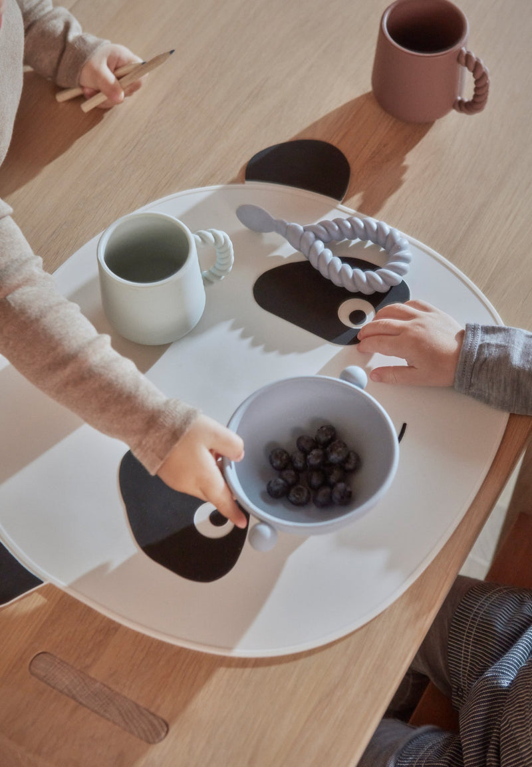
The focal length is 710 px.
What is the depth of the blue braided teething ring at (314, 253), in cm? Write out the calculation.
Edges: (238, 219), (411, 256)
True size ≈ 17.8 cm
Size in pixels = √((411 - 238)² + (256 - 219)²) = 177 px
Depth = focal length · true size / size in pixels = 710 · 17.8 / 177 = 71.4 cm
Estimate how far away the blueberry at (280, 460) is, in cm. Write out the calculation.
Edges: (279, 447), (279, 471)
True size ≈ 2.0 cm
Size in pixels = 471 - 447 = 24 px
Depth = focal length · true size / size in pixels = 710 · 2.0 / 24 = 59.2 cm
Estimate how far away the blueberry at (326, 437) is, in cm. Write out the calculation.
Edges: (325, 424), (325, 448)
True size ≈ 2.0 cm
Size in pixels = 448 - 424 = 24 px
Depth = focal length · true size / size in pixels = 710 · 2.0 / 24 = 59.2 cm
